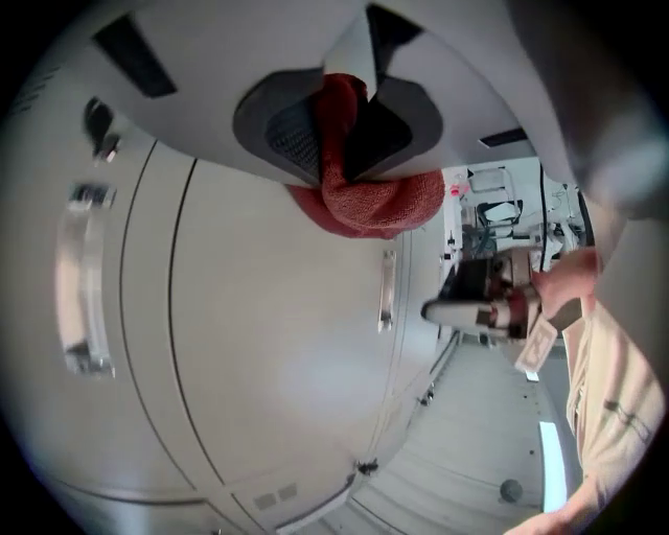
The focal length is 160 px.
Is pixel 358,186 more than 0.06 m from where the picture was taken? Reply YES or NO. YES.
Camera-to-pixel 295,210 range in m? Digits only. 0.120
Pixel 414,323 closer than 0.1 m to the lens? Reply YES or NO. NO.
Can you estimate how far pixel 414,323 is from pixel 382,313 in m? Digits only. 0.133
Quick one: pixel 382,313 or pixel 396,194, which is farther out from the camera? pixel 382,313
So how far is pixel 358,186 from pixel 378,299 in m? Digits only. 0.146
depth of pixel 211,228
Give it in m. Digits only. 0.083
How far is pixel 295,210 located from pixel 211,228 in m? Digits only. 0.063
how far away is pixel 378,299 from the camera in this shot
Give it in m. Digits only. 0.197
